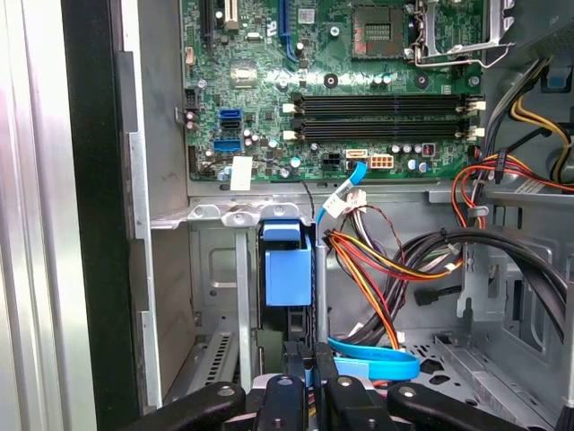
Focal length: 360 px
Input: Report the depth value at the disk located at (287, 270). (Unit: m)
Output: About 0.163 m from the camera.
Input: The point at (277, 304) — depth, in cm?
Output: It's roughly 16.4 cm from the lens.
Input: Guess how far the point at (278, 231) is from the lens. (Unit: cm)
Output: Its depth is about 15.7 cm.
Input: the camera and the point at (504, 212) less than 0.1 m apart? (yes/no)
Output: No
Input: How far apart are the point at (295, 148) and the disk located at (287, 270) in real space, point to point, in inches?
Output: Around 6.1 in, point to point.
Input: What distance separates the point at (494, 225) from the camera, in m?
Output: I'd say 0.279 m.
